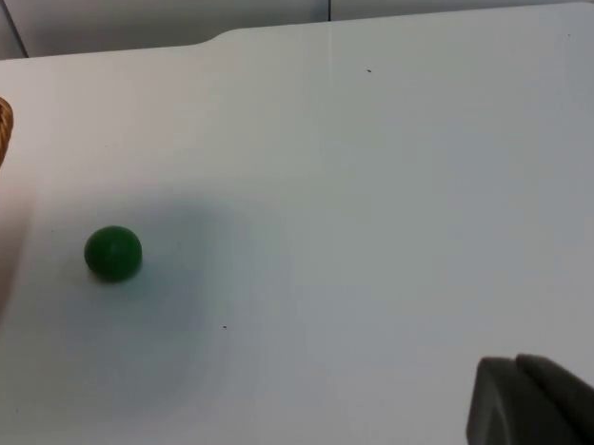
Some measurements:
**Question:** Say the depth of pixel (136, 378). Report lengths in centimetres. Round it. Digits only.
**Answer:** 41

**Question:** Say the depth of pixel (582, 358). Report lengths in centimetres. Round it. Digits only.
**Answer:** 41

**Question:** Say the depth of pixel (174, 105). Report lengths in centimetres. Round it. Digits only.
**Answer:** 64

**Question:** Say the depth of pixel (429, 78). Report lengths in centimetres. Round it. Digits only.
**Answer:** 65

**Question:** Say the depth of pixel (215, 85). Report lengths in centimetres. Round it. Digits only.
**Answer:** 66

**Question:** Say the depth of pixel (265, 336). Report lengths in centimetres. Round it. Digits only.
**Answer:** 43

